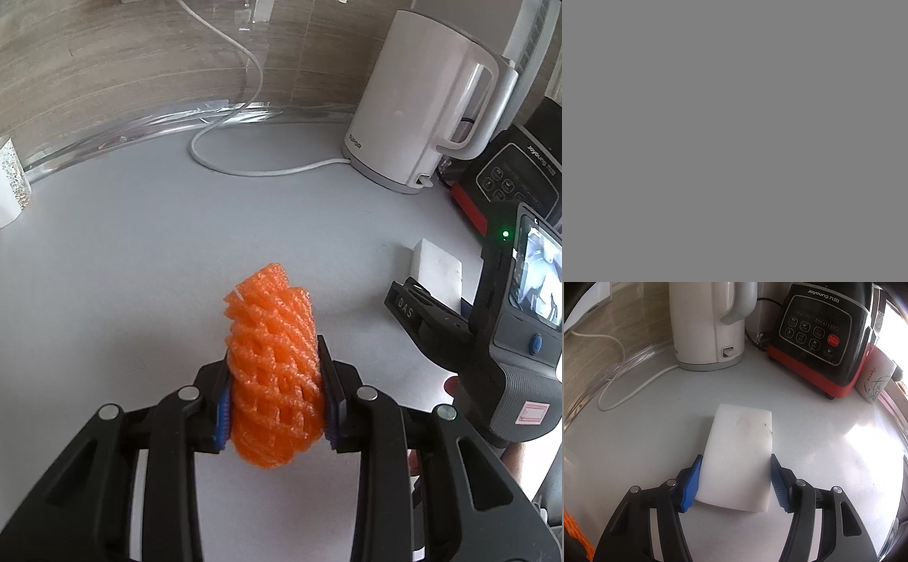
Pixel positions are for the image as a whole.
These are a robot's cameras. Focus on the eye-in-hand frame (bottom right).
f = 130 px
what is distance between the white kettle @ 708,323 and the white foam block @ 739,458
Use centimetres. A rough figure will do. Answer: 19 cm
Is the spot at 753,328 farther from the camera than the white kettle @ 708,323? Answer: yes
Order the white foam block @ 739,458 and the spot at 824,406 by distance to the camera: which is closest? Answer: the white foam block @ 739,458
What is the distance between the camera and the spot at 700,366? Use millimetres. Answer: 210 mm
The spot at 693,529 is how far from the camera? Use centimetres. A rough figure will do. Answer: 9 cm
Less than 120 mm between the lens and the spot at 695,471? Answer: yes
